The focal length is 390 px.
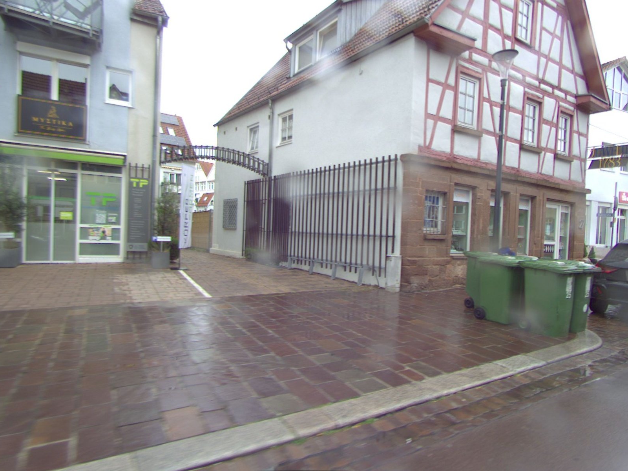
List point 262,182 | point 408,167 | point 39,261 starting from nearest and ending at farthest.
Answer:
point 408,167 → point 39,261 → point 262,182

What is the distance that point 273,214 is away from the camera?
520 inches

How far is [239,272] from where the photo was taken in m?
10.5

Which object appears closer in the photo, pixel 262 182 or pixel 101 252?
pixel 101 252

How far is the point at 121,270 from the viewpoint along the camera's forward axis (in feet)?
32.2

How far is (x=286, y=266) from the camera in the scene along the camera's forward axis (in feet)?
39.3

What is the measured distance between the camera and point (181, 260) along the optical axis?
12.2 meters

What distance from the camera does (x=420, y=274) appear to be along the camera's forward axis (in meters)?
9.27

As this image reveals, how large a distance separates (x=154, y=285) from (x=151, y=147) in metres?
5.32

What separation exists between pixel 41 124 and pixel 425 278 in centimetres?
1104

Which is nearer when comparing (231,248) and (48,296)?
(48,296)

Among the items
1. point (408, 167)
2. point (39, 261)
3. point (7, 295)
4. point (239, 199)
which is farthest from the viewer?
point (239, 199)

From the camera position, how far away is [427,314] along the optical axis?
9343 millimetres

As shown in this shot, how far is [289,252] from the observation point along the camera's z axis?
12.5 metres

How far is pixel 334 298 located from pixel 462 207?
4.25 metres

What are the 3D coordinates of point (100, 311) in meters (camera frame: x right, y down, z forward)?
(-6.42, 2.18, 11.47)

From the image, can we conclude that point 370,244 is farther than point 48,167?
No

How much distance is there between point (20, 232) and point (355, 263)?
9.20m

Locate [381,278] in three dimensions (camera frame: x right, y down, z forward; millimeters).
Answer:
(1639, 1007, 9376)

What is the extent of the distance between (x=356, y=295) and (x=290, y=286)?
7.12 ft

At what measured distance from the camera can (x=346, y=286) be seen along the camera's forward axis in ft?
34.0

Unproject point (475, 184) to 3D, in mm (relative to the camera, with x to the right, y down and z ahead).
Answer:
(4292, -1295, 10390)

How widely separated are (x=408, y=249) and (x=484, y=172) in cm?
340
